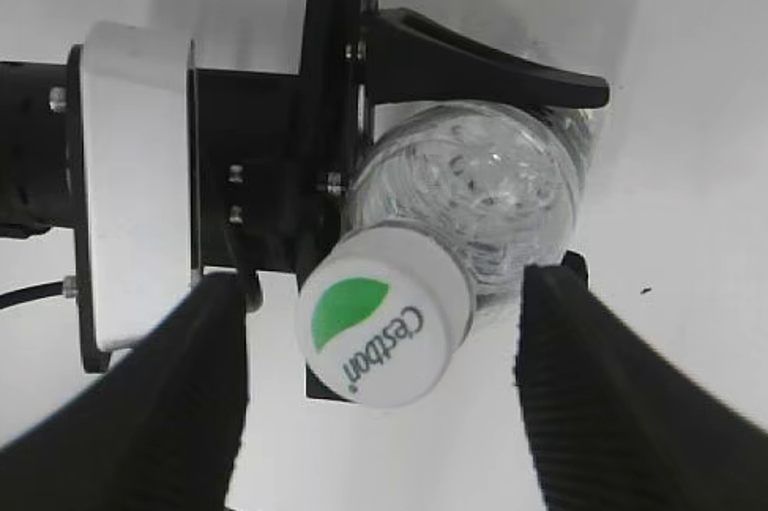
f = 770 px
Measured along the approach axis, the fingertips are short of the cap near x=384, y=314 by 0.016 m.
